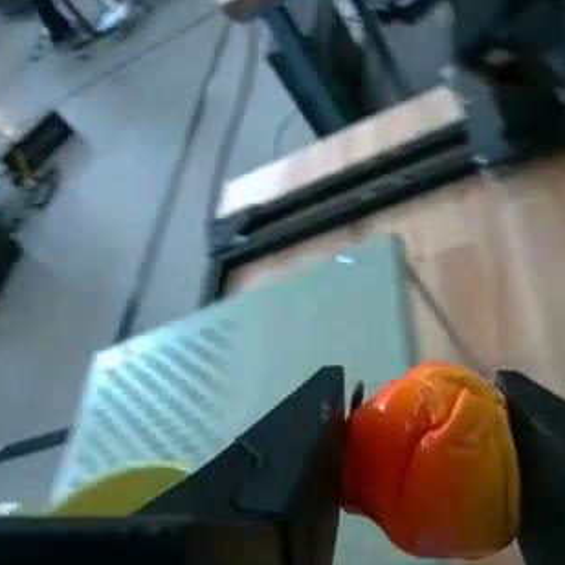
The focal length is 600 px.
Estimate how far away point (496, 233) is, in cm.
53.1
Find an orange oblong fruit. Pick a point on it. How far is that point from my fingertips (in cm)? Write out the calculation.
Where the fingertips would meet: at (420, 408), depth ≈ 11.0 cm
Orange oblong fruit: at (432, 470), depth ≈ 8.7 cm
Ahead = object depth - fingertip depth = 8.7 - 11.0 = -2.3 cm
Right of the fingertips ≈ 0.0 cm
Down from the fingertips ≈ 0.5 cm
Straight-line distance = √(ahead² + right² + down²) = √((-2.3)² + 0.0² + 0.5²) = 2.4 cm
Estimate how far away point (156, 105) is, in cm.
413.5
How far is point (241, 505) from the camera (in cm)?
6.1
